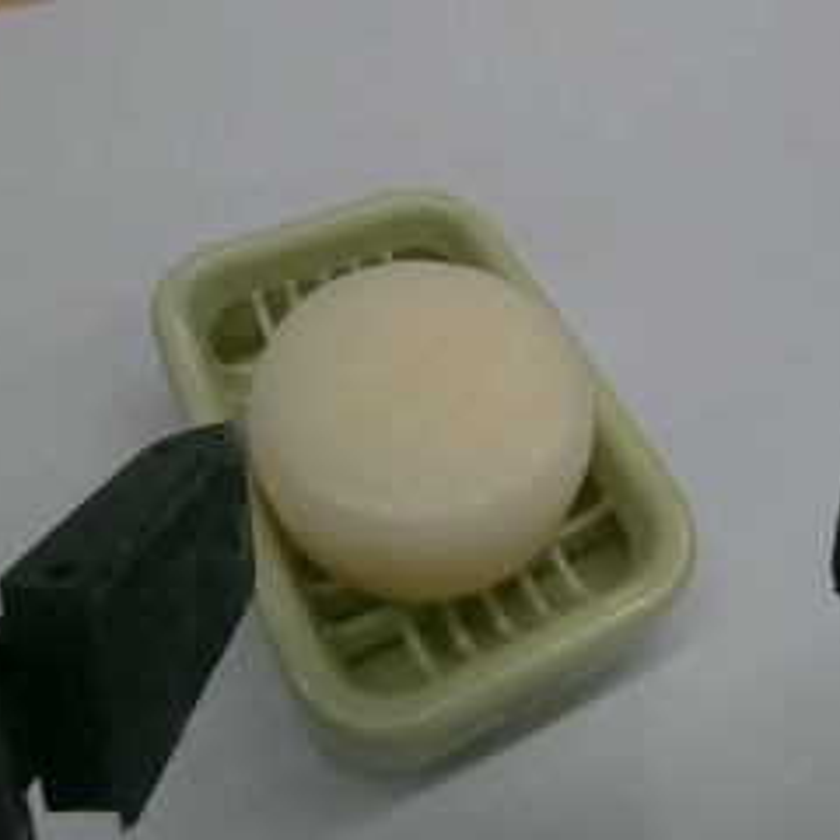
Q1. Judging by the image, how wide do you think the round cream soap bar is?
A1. 65 millimeters

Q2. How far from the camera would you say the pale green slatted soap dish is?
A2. 146 millimeters

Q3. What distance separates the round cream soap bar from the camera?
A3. 134 millimeters

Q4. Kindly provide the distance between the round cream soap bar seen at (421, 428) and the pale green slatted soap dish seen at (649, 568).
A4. 52 millimeters

